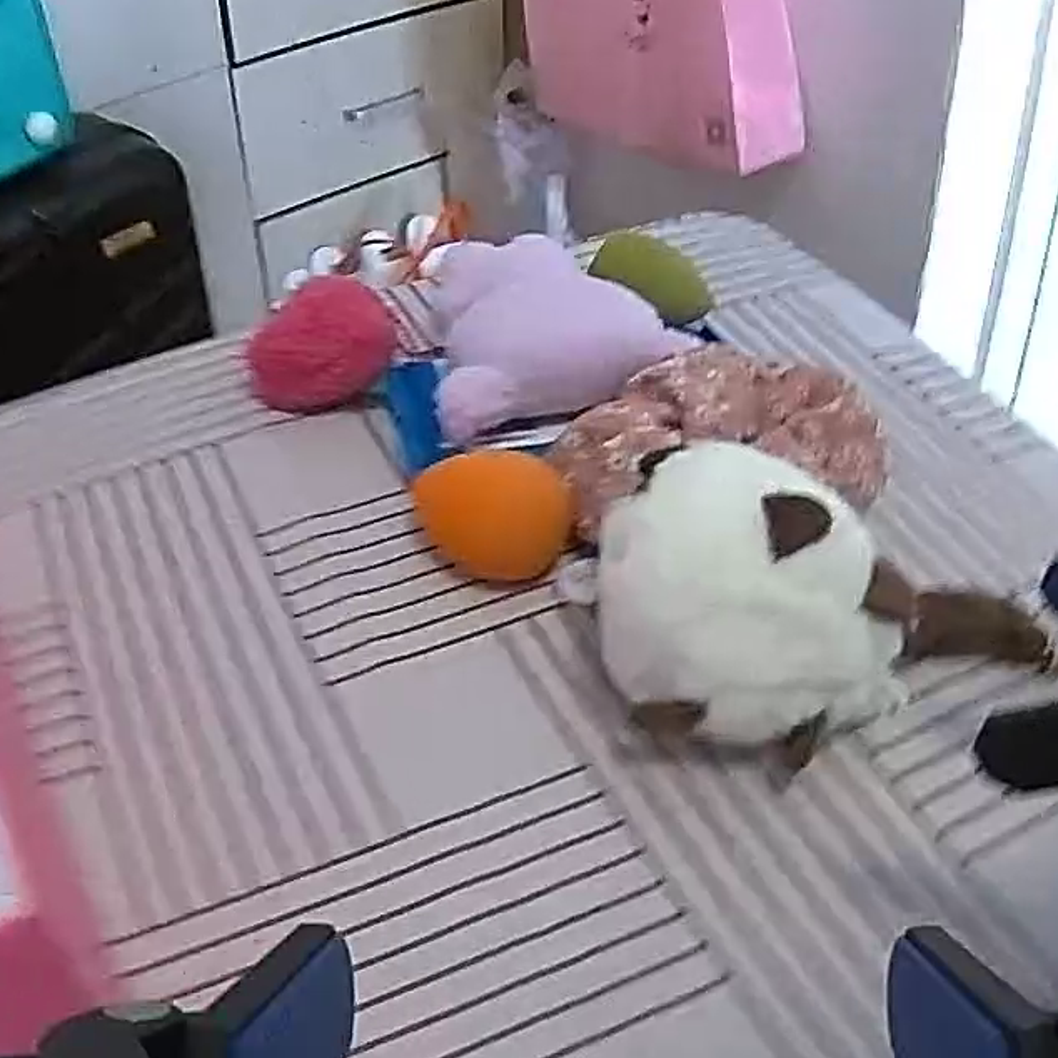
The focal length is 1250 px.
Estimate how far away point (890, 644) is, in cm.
32.0
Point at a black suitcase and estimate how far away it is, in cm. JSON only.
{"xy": [67, 267], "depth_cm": 92.2}
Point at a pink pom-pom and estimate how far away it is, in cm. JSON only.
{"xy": [327, 342], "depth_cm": 43.6}
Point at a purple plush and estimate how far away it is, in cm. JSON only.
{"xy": [539, 336], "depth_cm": 41.1}
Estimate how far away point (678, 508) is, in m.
0.310
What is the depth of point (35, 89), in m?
0.856
